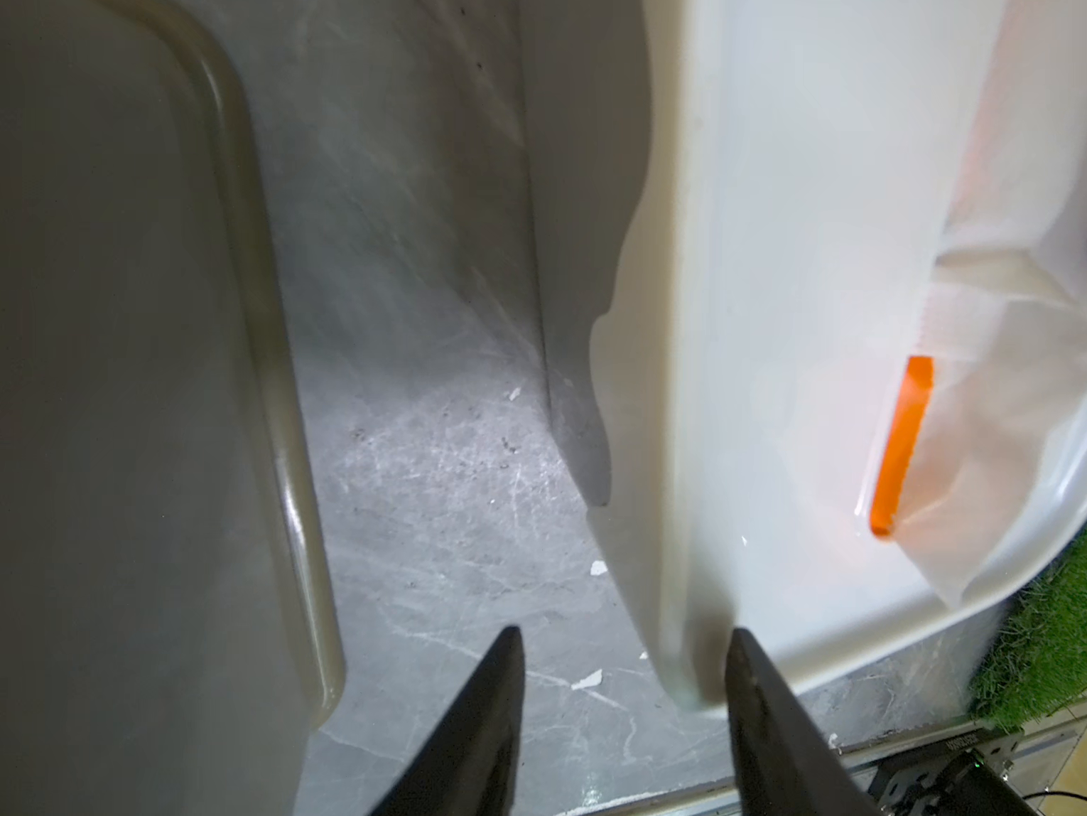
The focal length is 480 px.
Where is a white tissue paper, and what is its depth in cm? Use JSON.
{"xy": [1008, 342], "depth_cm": 8.6}
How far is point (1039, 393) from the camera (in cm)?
8.9
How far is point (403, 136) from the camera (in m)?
0.12
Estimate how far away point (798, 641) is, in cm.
10.2
